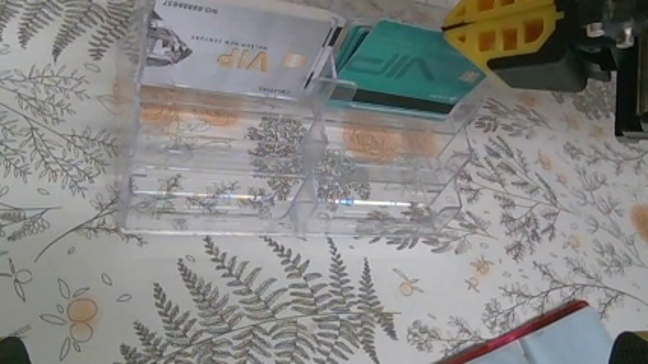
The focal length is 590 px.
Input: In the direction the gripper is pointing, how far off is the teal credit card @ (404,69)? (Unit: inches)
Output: ~9.2in
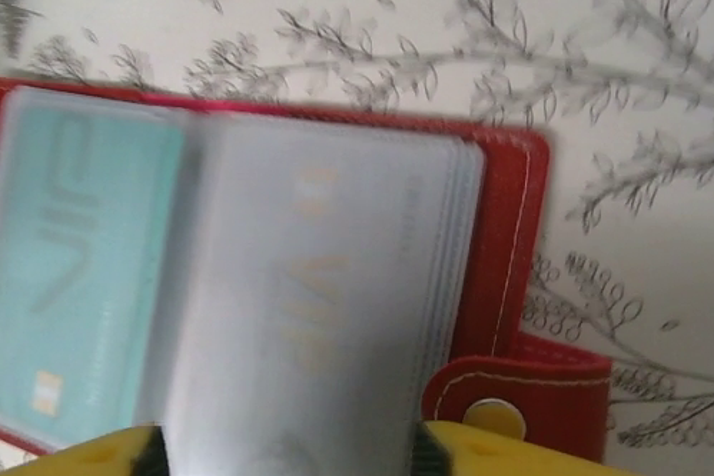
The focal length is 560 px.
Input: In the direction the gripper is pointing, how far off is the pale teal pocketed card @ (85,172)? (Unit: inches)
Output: ~2.8in
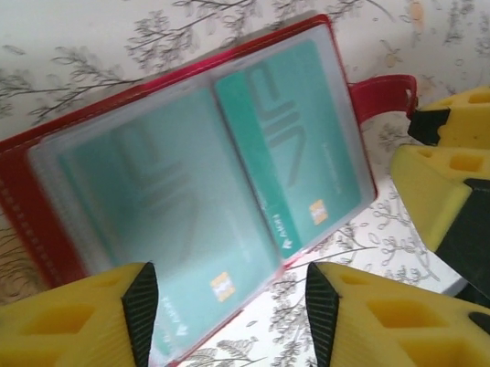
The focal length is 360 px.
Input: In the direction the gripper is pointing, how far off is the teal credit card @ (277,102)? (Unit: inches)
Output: ~3.0in
